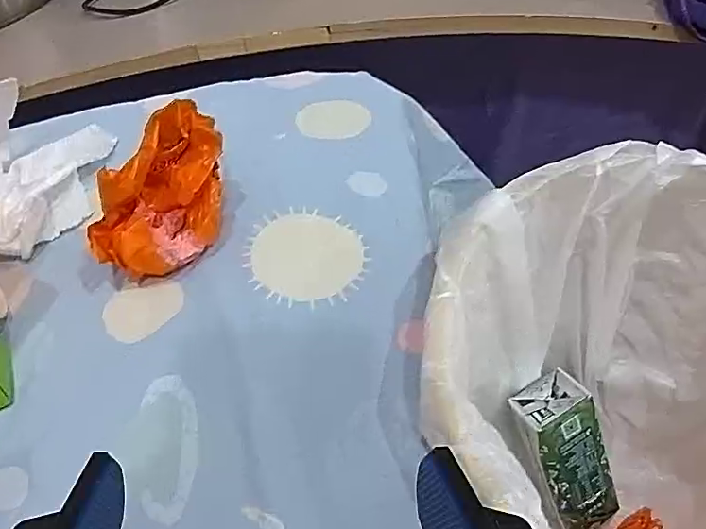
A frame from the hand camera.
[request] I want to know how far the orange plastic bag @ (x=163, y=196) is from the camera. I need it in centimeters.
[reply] Looks like 30.8 centimeters.
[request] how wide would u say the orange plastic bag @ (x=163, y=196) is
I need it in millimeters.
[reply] That'd be about 64 millimeters.
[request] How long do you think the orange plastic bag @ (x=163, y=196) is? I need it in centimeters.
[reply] 9.3 centimeters or so.
